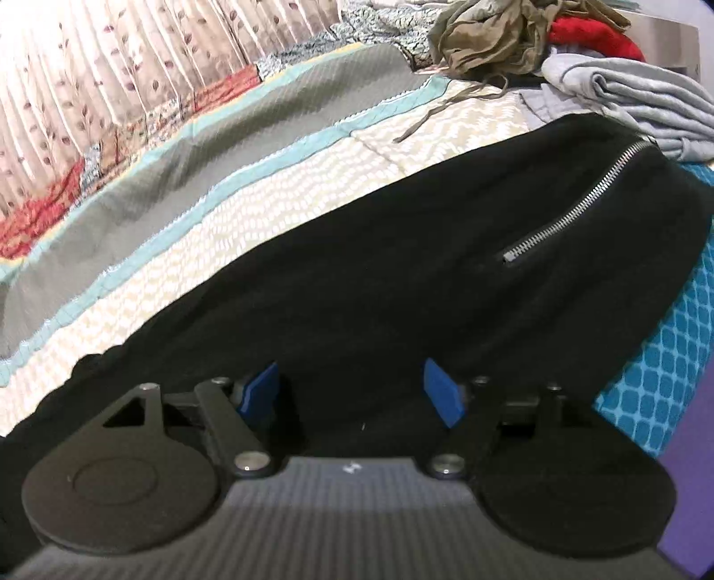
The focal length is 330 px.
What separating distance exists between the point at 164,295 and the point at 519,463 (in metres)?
0.348

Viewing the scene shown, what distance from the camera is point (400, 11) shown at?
62.1 centimetres

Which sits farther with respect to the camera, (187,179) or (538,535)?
(187,179)

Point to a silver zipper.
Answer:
(586, 203)

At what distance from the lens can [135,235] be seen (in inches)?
20.29

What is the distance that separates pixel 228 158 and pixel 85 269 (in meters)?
0.387

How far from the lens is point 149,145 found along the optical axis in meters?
0.808

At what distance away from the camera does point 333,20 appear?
1.004 metres

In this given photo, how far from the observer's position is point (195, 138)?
553 millimetres

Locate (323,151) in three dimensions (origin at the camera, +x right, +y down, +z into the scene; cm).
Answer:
(-3.8, -16.5, 38.3)

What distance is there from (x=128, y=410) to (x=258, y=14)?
136.2cm

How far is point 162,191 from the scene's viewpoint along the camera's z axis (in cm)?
56.5

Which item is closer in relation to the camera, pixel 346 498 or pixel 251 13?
pixel 346 498

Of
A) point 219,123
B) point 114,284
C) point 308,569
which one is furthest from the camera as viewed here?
point 219,123

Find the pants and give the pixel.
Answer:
(401,277)

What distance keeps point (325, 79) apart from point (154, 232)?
1.381ft

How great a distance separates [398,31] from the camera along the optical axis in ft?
2.121

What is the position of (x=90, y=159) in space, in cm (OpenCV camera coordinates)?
(-89.2, -43.2, 79.8)

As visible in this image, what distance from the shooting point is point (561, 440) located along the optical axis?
56 mm
